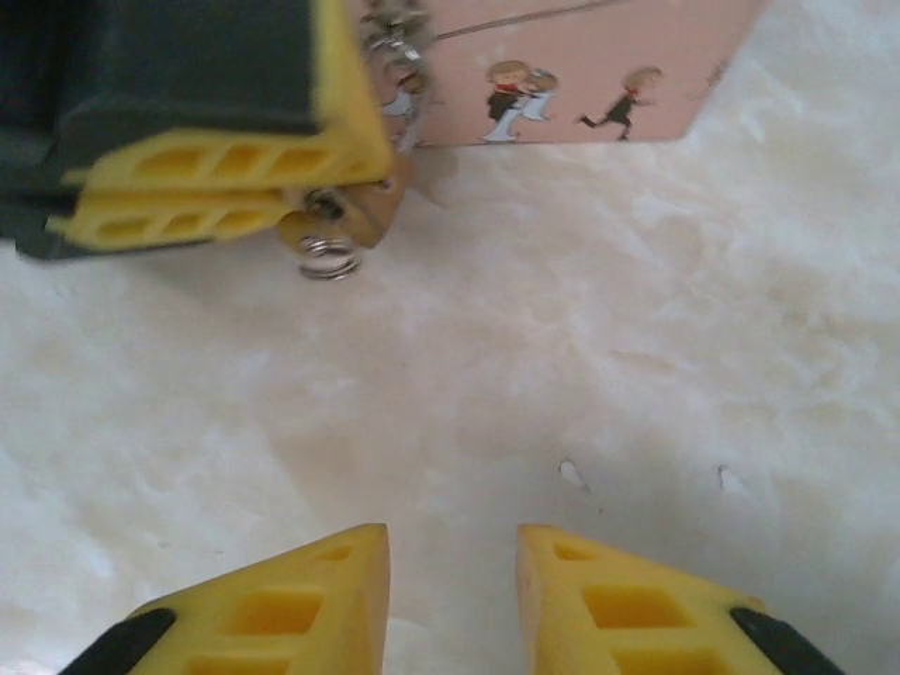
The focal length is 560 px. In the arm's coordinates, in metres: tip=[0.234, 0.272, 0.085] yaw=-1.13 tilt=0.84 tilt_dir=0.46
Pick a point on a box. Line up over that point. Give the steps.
Box: pixel (529, 71)
Spot straight below the gripper: (456, 561)
Offset right in the image ~ 0.027 m
Offset up in the image ~ 0.151 m
Image right, in the arm's axes = (cos(yaw), sin(yaw)) = (cos(-1.13), sin(-1.13)) = (0.427, -0.904)
Image up, in the arm's axes = (-sin(yaw), cos(yaw)) = (0.904, 0.427)
Move = offset right * image right + offset up * image up = 0.027 * (0.427, -0.904) + 0.151 * (0.904, 0.427) = (0.148, 0.040) m
New position = tip + move = (0.234, 0.272) + (0.148, 0.040) = (0.382, 0.312) m
Length of the move = sqrt(0.148**2 + 0.040**2) = 0.153 m
Lined up already (within 0.02 m)? 0.153 >= 0.02, so no
